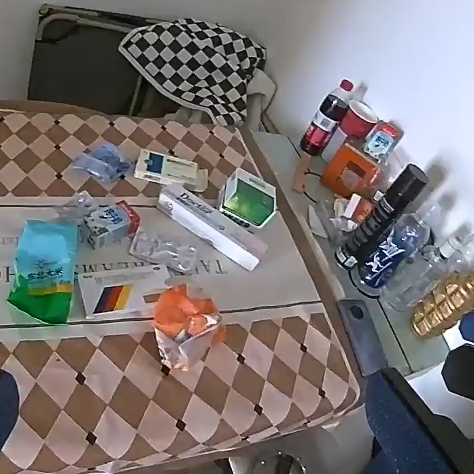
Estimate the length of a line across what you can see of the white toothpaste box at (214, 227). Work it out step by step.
Actual size ~ 21.6 cm
Opposite edges: (161, 191), (260, 259)
Apparent size = sqrt((260 - 161)**2 + (259 - 191)**2) = 120 px
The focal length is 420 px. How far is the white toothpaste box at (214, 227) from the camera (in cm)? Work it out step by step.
Depth = focal length * actual size / apparent size = 420 * 21.6 / 120 = 75.6 cm
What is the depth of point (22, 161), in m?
0.74
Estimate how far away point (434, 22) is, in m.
0.75
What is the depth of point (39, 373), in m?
0.51
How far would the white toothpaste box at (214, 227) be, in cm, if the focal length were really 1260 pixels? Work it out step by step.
Depth = focal length * actual size / apparent size = 1260 * 21.6 / 120 = 226.8 cm
